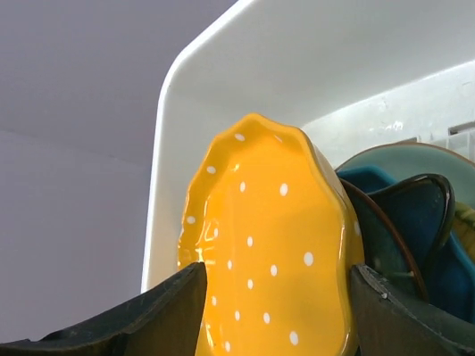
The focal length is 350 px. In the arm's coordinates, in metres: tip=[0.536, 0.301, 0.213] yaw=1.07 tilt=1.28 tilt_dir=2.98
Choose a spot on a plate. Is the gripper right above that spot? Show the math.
Plate: pixel (287, 235)
Where the gripper would land: (311, 266)
Error right in the picture ≈ -0.014 m
Error up in the picture ≈ 0.016 m
Picture right, in the arm's axes = (cos(yaw), sin(yaw)) = (cos(1.07), sin(1.07)) = (0.480, 0.877)
Picture up, in the arm's axes = (-sin(yaw), cos(yaw)) = (-0.877, 0.480)
Move = error right * picture right + error up * picture up = -0.014 * (0.480, 0.877) + 0.016 * (-0.877, 0.480) = (-0.021, -0.005) m
Target = tip + move = (0.536, 0.301) + (-0.021, -0.005) = (0.515, 0.296) m
Length of the move = sqrt((-0.021)^2 + (-0.005)^2) = 0.022 m
Lined up (within 0.02 m)? 0.022 >= 0.02, so no
